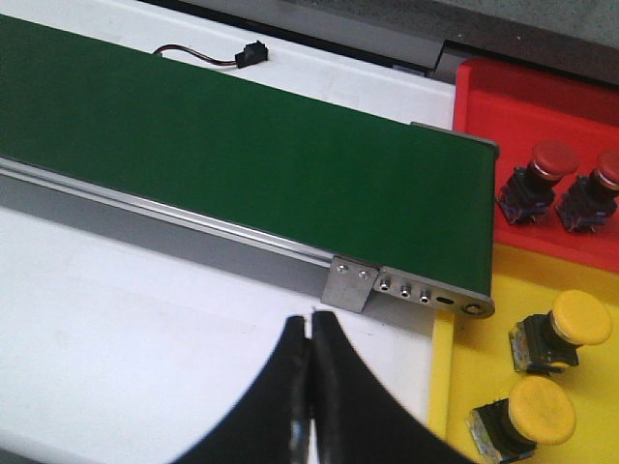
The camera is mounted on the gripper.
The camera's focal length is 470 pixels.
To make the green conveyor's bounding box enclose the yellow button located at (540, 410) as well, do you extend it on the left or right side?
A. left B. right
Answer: B. right
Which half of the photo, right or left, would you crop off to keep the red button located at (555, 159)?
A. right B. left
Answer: B. left
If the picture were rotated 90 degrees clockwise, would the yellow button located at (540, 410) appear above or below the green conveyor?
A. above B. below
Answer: B. below
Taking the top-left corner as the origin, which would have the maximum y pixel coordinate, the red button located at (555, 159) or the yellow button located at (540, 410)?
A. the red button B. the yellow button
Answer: B. the yellow button
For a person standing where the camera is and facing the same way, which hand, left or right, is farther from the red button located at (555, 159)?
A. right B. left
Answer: B. left
